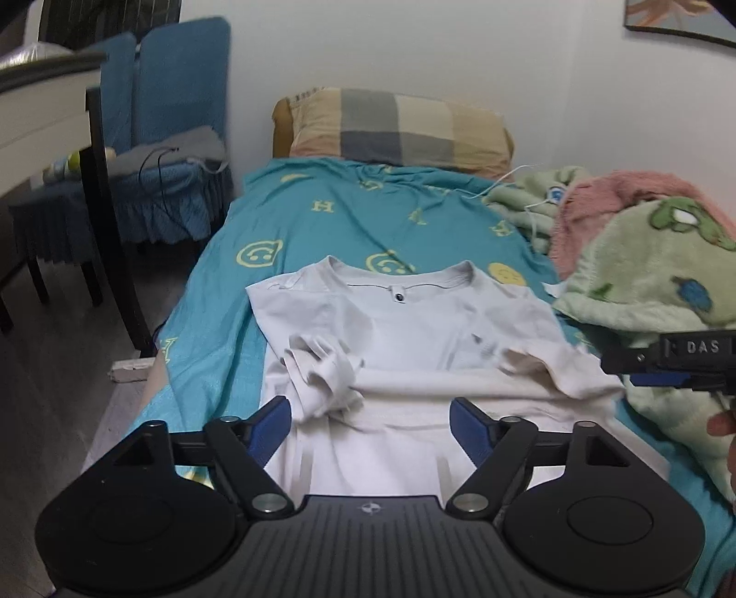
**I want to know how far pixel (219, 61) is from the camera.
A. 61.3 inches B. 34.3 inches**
B

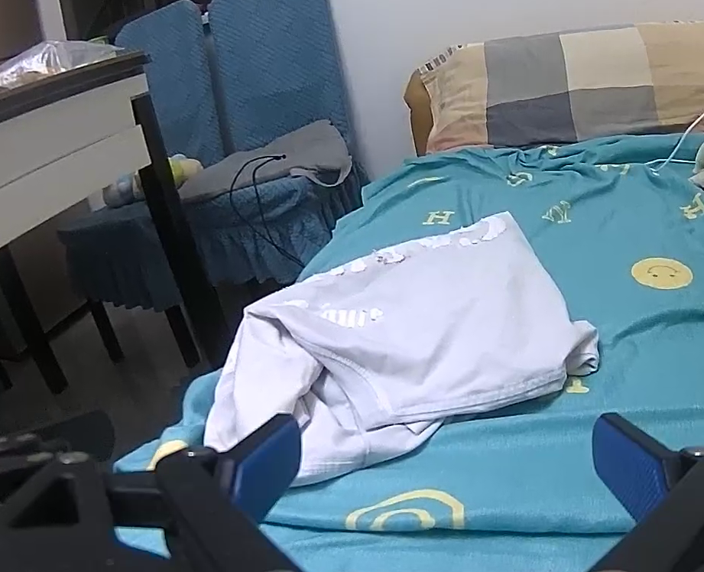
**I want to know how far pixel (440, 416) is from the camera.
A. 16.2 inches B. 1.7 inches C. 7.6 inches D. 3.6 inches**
A

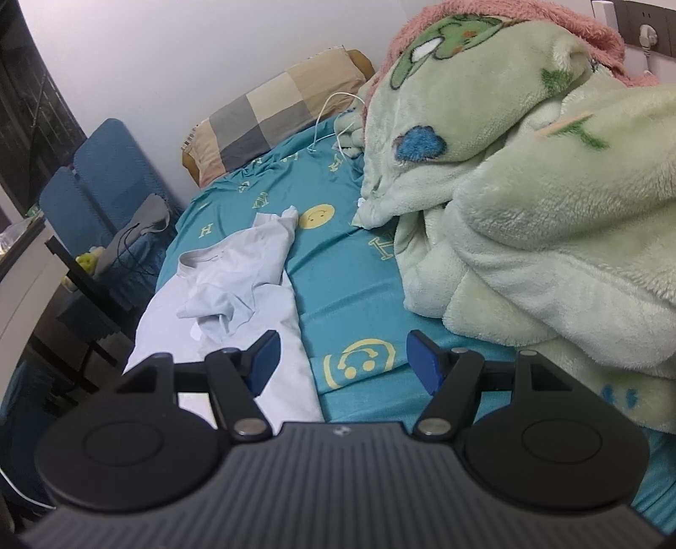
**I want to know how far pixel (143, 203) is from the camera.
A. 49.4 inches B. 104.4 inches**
A

